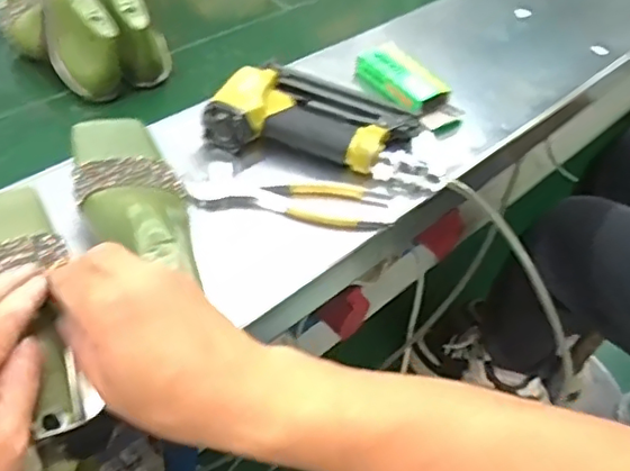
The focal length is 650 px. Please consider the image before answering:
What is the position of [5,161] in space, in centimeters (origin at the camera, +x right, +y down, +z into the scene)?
(-31.1, -7.4, 64.0)

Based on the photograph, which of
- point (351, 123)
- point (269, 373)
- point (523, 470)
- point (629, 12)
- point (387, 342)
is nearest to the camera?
point (523, 470)

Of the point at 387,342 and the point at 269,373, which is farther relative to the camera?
the point at 387,342

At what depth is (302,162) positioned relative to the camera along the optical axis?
0.660m

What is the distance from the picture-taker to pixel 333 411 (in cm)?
31.9

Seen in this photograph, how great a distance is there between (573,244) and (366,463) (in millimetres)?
696

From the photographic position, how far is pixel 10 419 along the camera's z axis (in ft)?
0.969

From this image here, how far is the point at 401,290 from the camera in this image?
3.327 ft

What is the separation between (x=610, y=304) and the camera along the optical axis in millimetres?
906

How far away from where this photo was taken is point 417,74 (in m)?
0.724

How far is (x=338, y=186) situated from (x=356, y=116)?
105 millimetres

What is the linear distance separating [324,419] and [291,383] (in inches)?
0.98

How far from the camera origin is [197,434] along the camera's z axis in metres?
0.315

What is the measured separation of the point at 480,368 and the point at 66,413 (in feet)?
3.385

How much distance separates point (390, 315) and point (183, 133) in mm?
572

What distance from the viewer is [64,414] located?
1.130 ft

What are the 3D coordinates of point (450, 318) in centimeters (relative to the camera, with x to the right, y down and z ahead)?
(28.3, 17.4, 135.4)

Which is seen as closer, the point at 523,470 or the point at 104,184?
the point at 523,470

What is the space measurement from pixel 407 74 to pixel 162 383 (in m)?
0.516

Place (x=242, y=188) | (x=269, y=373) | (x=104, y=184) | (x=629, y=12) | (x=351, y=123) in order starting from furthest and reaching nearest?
(x=629, y=12) → (x=351, y=123) → (x=242, y=188) → (x=104, y=184) → (x=269, y=373)

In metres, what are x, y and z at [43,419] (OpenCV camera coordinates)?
(-0.145, 0.098, 0.337)

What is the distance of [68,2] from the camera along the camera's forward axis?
0.693 metres

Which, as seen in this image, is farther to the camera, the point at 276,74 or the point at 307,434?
the point at 276,74
